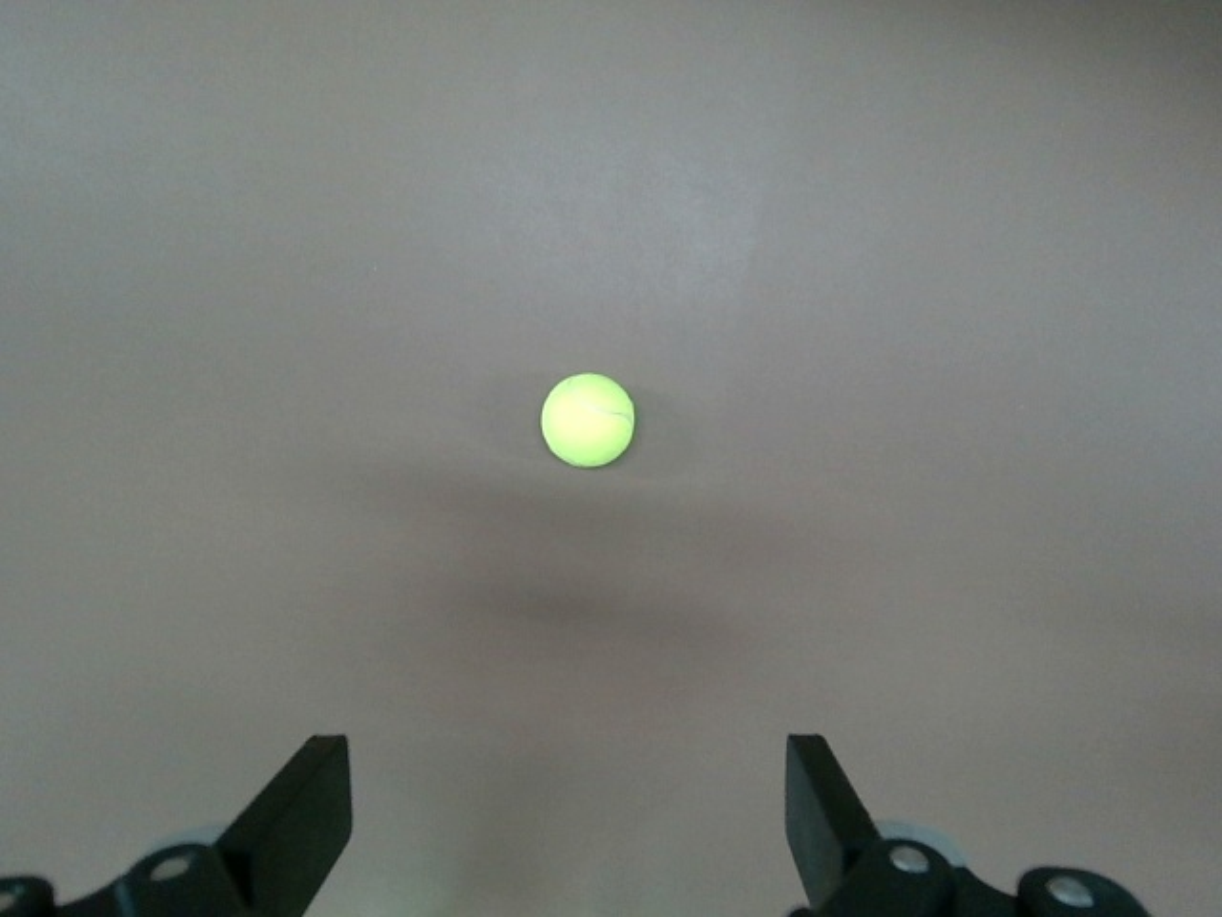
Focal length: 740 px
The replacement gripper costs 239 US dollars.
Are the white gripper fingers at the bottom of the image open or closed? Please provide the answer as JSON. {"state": "open", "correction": "The gripper fingers are black, not white."}
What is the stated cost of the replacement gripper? 239 US dollars
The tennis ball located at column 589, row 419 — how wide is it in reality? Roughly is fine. 3 in.
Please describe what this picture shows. The picture shows a yellow-green tennis ball resting on a plain grey surface, with two dark gripper fingers visible along the bottom edge.
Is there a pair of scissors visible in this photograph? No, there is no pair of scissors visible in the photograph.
